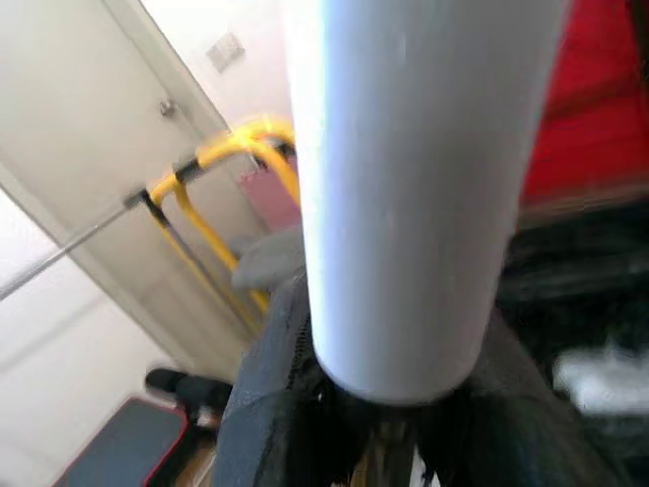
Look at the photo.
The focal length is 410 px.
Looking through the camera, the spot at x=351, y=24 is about 4.4 cm away.
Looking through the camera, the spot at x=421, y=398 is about 6.1 cm away.
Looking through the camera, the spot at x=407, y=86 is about 4.5 cm away.
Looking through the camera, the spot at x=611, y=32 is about 78.0 cm away.
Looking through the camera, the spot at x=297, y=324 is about 6.9 cm away.
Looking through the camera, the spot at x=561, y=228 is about 78.5 cm away.
